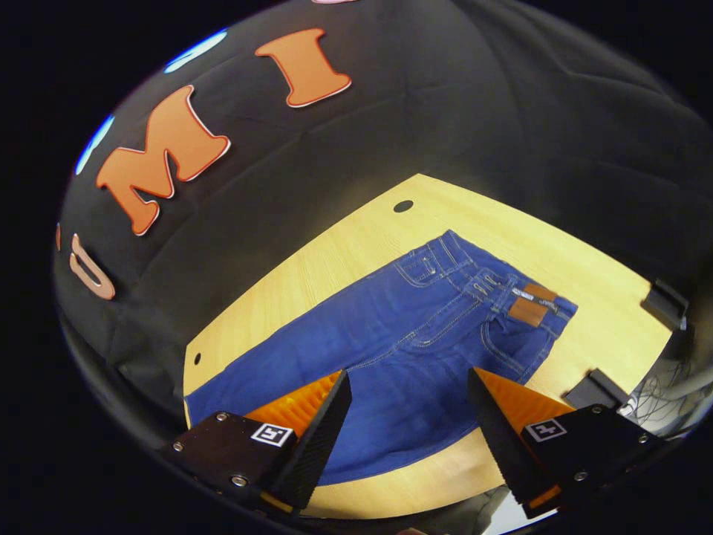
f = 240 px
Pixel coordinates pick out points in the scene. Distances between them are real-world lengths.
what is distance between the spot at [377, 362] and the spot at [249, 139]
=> The spot at [377, 362] and the spot at [249, 139] are 63.6 centimeters apart.
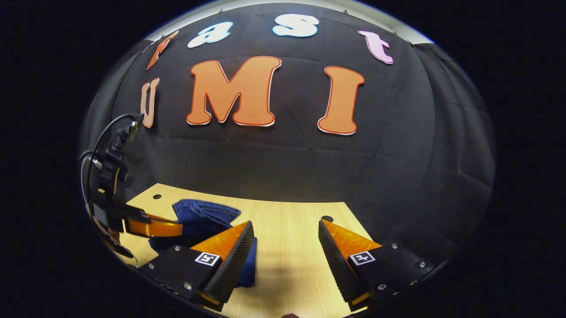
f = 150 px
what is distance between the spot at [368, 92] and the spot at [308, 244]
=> The spot at [368, 92] and the spot at [308, 244] are 72.3 centimeters apart.
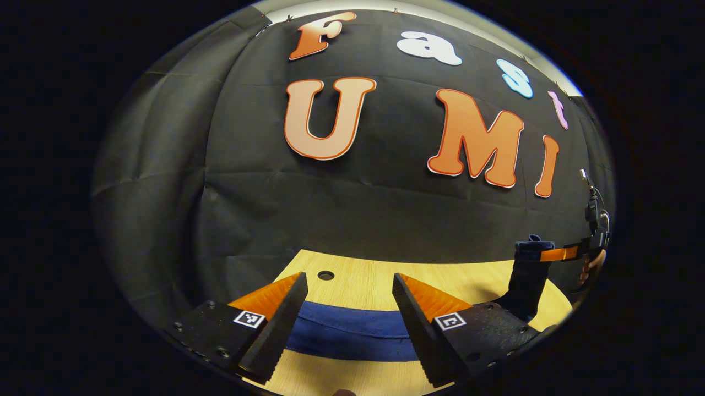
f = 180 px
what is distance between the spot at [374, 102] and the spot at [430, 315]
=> The spot at [374, 102] and the spot at [430, 315] are 50.7 centimeters apart.
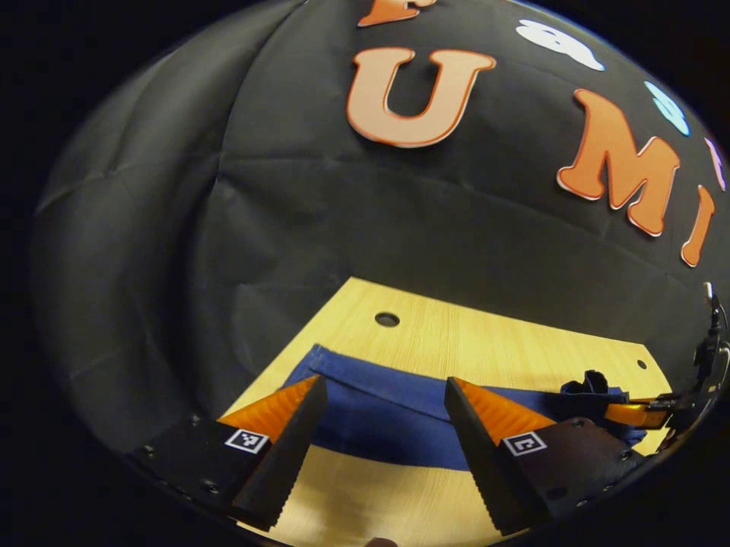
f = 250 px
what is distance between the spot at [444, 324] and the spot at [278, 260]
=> The spot at [444, 324] and the spot at [278, 260] are 40.0 centimeters apart.
